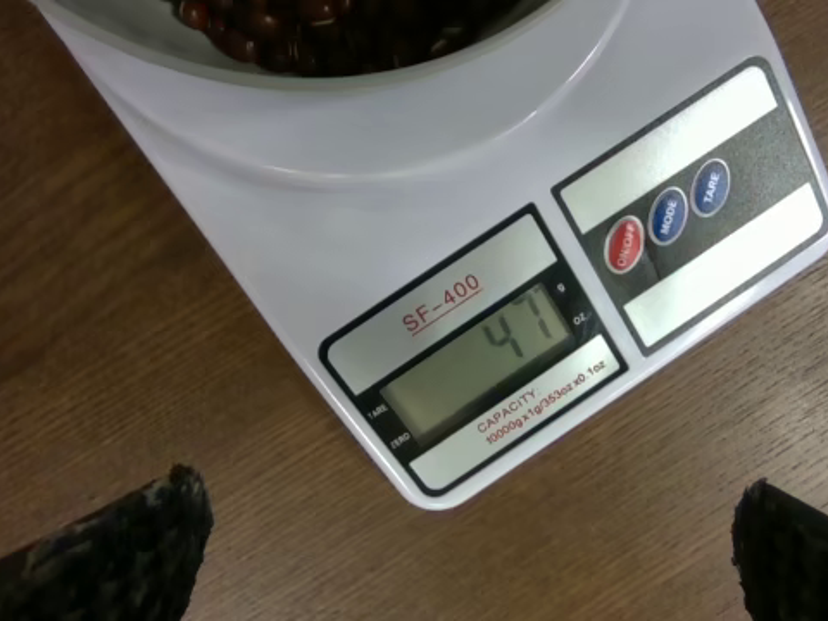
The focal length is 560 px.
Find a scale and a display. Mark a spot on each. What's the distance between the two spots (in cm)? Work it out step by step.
Scale: at (494, 218), depth ≈ 14.5 cm
Display: at (521, 333), depth ≈ 15.3 cm
Offset in the image plane ≈ 3.1 cm
Depth offset = 15.3 − 14.5 = 0.8 cm
Straight-line distance = √(offset in the image plane² + depth offset²) = √(3.1² + 0.8²) = 3.2 cm
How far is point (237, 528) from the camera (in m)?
0.169
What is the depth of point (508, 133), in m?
0.129
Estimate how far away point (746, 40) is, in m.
0.147
